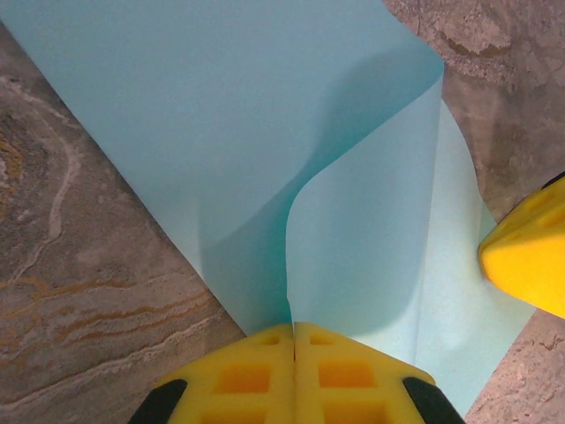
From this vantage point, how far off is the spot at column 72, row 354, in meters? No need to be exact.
0.07 meters
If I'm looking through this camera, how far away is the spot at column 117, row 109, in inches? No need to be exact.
3 inches
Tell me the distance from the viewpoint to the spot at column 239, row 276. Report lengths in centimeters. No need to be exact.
9 centimeters
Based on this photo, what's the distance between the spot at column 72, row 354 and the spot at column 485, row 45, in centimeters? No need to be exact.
17 centimeters
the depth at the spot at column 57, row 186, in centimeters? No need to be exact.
7 centimeters
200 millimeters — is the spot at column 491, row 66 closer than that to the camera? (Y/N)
Y
